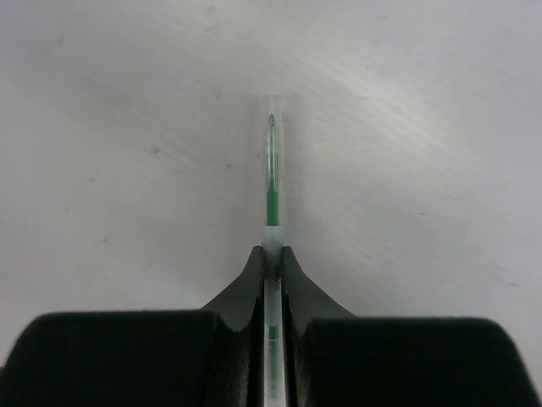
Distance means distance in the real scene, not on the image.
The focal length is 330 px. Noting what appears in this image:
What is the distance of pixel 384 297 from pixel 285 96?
11.4cm

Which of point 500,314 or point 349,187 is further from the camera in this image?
point 500,314

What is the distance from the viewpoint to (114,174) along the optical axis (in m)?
0.156

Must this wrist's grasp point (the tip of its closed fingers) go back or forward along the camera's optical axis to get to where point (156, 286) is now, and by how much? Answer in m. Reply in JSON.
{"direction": "forward", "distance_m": 0.023}

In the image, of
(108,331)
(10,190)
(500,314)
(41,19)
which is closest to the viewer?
(108,331)

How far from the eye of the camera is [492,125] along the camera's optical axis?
0.151 metres

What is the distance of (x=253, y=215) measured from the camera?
0.162 metres

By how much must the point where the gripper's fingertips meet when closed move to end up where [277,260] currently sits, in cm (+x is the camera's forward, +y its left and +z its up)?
(0.2, -0.1, -0.6)

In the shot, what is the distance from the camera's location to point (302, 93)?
0.147 metres

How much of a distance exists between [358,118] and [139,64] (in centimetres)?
9.9

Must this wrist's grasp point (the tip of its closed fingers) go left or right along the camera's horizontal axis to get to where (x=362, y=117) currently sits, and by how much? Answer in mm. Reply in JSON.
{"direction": "right", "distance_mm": 40}

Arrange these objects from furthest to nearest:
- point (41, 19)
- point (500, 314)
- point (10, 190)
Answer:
point (500, 314), point (10, 190), point (41, 19)

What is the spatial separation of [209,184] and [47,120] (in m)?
0.078

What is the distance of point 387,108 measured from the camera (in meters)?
0.149

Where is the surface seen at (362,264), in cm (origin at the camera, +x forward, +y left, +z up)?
(17.0, -4.3, -2.8)

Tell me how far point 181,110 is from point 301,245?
0.085 meters

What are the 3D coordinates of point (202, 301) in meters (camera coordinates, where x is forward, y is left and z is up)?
(0.175, 0.039, -0.049)

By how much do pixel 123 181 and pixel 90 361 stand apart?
0.140 m

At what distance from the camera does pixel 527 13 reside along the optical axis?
13.8 centimetres

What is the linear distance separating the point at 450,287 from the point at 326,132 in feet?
0.344

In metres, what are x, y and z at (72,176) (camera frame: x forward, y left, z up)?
(0.156, 0.097, 0.015)

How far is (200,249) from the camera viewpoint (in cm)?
16.7

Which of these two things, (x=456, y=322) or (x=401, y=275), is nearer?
(x=456, y=322)

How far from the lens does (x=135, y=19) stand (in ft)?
0.451

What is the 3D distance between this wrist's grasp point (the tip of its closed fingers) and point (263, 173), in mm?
36

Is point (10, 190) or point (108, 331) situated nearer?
point (108, 331)

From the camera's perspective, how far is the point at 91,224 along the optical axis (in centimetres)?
16.3
